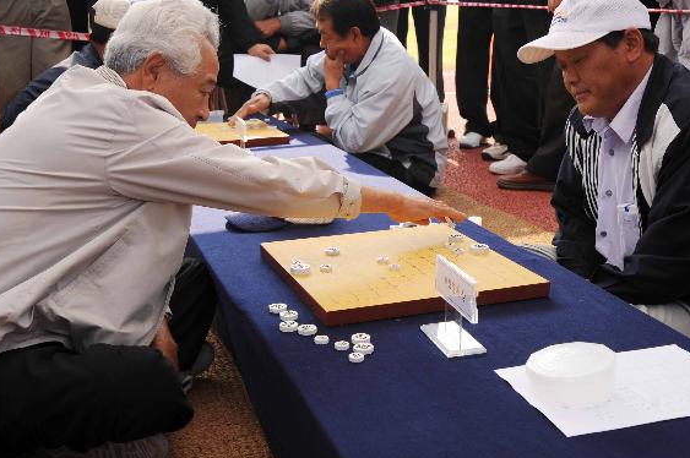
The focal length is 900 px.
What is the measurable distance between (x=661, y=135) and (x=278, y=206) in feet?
2.72

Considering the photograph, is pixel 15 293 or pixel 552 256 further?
pixel 552 256

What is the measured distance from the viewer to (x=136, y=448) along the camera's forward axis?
178 centimetres

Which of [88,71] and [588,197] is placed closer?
[88,71]

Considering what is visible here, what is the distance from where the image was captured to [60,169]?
65.5 inches

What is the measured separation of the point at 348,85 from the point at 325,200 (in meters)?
1.90

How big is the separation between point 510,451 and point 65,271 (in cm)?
89

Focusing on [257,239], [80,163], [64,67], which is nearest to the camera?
[80,163]

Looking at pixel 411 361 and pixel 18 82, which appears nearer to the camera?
pixel 411 361

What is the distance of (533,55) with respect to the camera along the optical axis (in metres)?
2.13

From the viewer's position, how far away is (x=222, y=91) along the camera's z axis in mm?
5179

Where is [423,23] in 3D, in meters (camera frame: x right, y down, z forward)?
(0.50, -1.29, 5.72)

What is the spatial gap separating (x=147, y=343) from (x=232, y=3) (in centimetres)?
317

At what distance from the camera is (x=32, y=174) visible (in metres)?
1.66

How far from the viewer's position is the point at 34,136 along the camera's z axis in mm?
1685

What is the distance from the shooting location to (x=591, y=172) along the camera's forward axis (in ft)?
7.20

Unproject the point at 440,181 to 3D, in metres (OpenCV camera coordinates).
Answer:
(0.42, -0.21, 3.97)

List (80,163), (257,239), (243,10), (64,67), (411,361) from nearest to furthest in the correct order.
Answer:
(411,361) < (80,163) < (257,239) < (64,67) < (243,10)

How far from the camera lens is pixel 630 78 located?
197 centimetres

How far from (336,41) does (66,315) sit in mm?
2089

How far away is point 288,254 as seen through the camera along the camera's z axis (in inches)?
73.8

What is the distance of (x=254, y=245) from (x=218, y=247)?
0.26 feet

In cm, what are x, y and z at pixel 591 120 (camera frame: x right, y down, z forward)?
(58, -25, 211)
